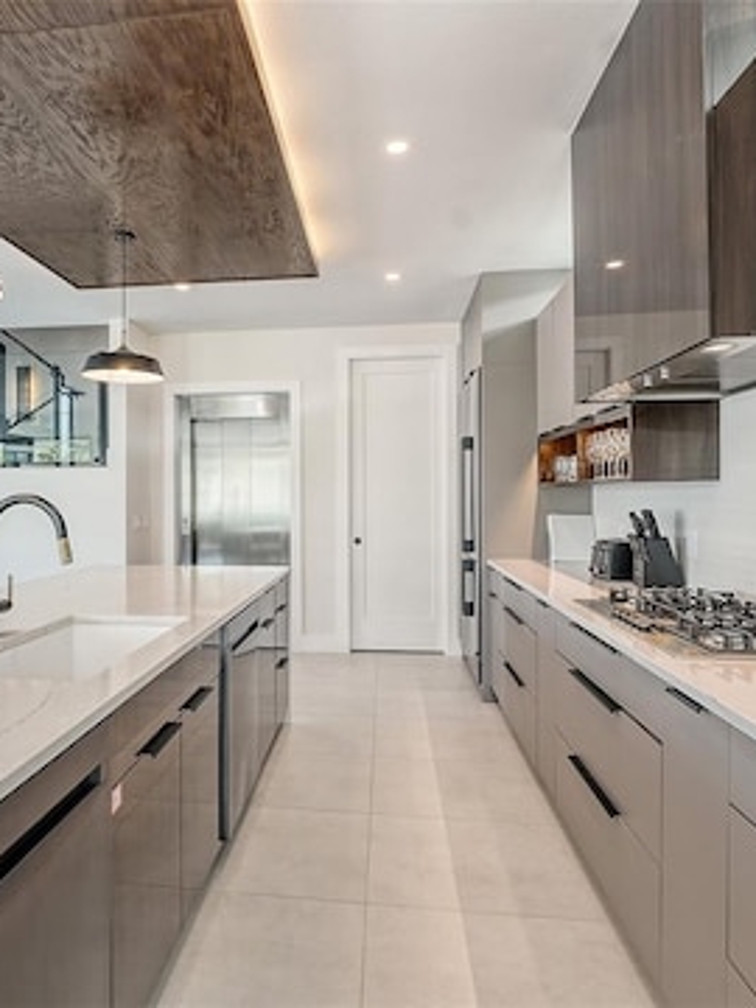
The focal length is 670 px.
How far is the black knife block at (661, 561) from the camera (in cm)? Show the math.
Opposite edges: (633, 568), (683, 568)
Real size: about 20.1 cm
Apparent size = 683 - 633 = 50 px
Distance from the camera = focal length * real size / apparent size = 670 * 20.1 / 50 = 269.3 cm
